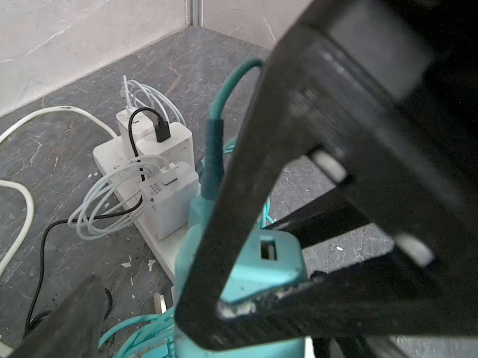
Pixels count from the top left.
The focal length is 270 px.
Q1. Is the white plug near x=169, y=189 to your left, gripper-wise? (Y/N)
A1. Y.

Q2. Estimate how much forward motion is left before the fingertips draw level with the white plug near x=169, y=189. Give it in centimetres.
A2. 13.7 cm.

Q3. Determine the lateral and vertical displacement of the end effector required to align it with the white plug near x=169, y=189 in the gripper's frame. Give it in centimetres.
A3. Left 3.2 cm / down 6.1 cm.

